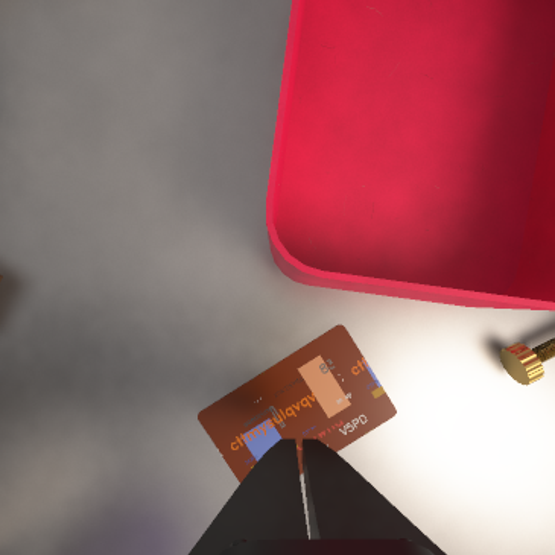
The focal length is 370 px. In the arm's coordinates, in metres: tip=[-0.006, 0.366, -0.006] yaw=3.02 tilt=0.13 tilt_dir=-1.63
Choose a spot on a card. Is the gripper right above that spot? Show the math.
Card: at (300, 403)
Where the gripper would land: (295, 426)
Gap right in the picture ~ 0.003 m
Gap up in the picture ~ 0.011 m
Picture right, in the arm's axes = (cos(yaw), sin(yaw)) = (cos(3.02), sin(3.02)) = (-0.993, 0.121)
Picture up, in the arm's axes = (-sin(yaw), cos(yaw)) = (-0.121, -0.993)
Move = gap right * picture right + gap up * picture up = 0.003 * (-0.993, 0.121) + 0.011 * (-0.121, -0.993) = (-0.004, -0.011) m
New position = tip + move = (-0.006, 0.366) + (-0.004, -0.011) = (-0.010, 0.355) m
Distance to move = sqrt((-0.004)**2 + (-0.011)**2) = 0.012 m
Lined up (within 0.02 m)? 0.012 < 0.02, so yes
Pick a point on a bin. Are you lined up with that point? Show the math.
Bin: at (476, 125)
Where the gripper would land: (295, 426)
Gap right in the picture ~ 0.084 m
Gap up in the picture ~ 0.146 m
Picture right, in the arm's axes = (cos(yaw), sin(yaw)) = (cos(3.02), sin(3.02)) = (-0.993, 0.121)
Picture up, in the arm's axes = (-sin(yaw), cos(yaw)) = (-0.121, -0.993)
Move = gap right * picture right + gap up * picture up = 0.084 * (-0.993, 0.121) + 0.146 * (-0.121, -0.993) = (-0.101, -0.135) m
New position = tip + move = (-0.006, 0.366) + (-0.101, -0.135) = (-0.107, 0.231) m
Distance to move = sqrt((-0.101)**2 + (-0.135)**2) = 0.169 m
Lined up (within 0.02 m)? 0.169 >= 0.02, so no
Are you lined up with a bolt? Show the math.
Bolt: at (529, 361)
Where the gripper would land: (295, 426)
Gap right in the picture ~ 0.104 m
Gap up in the picture ~ 0.037 m
Picture right, in the arm's axes = (cos(yaw), sin(yaw)) = (cos(3.02), sin(3.02)) = (-0.993, 0.121)
Picture up, in the arm's axes = (-sin(yaw), cos(yaw)) = (-0.121, -0.993)
Move = gap right * picture right + gap up * picture up = 0.104 * (-0.993, 0.121) + 0.037 * (-0.121, -0.993) = (-0.108, -0.024) m
New position = tip + move = (-0.006, 0.366) + (-0.108, -0.024) = (-0.114, 0.342) m
Distance to move = sqrt((-0.108)**2 + (-0.024)**2) = 0.111 m
Lined up (within 0.02 m)? 0.111 >= 0.02, so no
